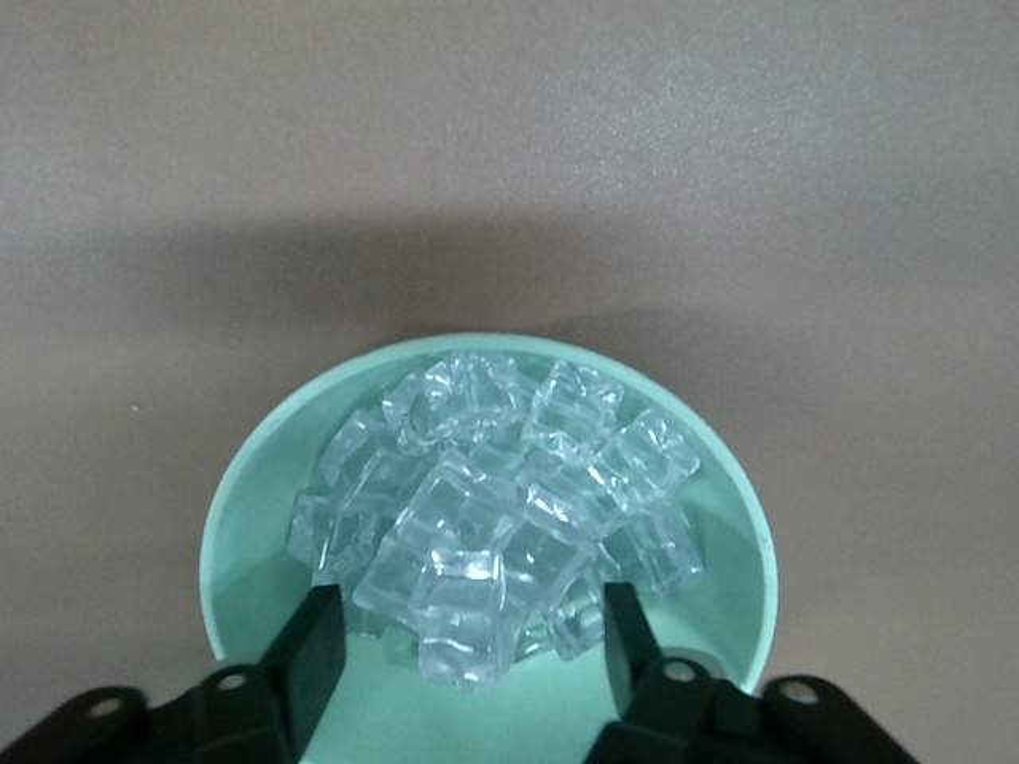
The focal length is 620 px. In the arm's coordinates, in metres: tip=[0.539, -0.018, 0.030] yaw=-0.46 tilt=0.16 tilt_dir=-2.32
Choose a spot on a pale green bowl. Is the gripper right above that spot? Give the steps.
Pale green bowl: pixel (543, 715)
Going straight down, the gripper lands at: (476, 581)
Error right in the image ≈ 0.019 m
Error up in the image ≈ -0.041 m
Image right, in the arm's axes = (cos(yaw), sin(yaw)) = (cos(-0.46), sin(-0.46)) = (0.896, -0.444)
Image up, in the arm's axes = (-sin(yaw), cos(yaw)) = (0.444, 0.896)
Move = error right × image right + error up × image up = 0.019 × (0.896, -0.444) + (-0.041) × (0.444, 0.896) = (-0.001, -0.045) m
Goal = tip + move = (0.539, -0.018) + (-0.001, -0.045) = (0.538, -0.063) m
Length of the move = √((-0.001)² + (-0.045)²) = 0.045 m
Lined up (within 0.02 m)? 0.045 ≥ 0.02, so no
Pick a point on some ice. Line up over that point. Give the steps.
Ice: pixel (570, 420)
Going straight down, the gripper lands at: (476, 581)
Error right in the image ≈ 0.025 m
Error up in the image ≈ 0.050 m
Image right, in the arm's axes = (cos(yaw), sin(yaw)) = (cos(-0.46), sin(-0.46)) = (0.896, -0.444)
Image up, in the arm's axes = (-sin(yaw), cos(yaw)) = (0.444, 0.896)
Move = error right × image right + error up × image up = 0.025 × (0.896, -0.444) + 0.050 × (0.444, 0.896) = (0.045, 0.034) m
Goal = tip + move = (0.539, -0.018) + (0.045, 0.034) = (0.584, 0.016) m
Length of the move = √(0.045² + 0.034²) = 0.056 m
Already lined up (within 0.02 m)? 0.056 ≥ 0.02, so no
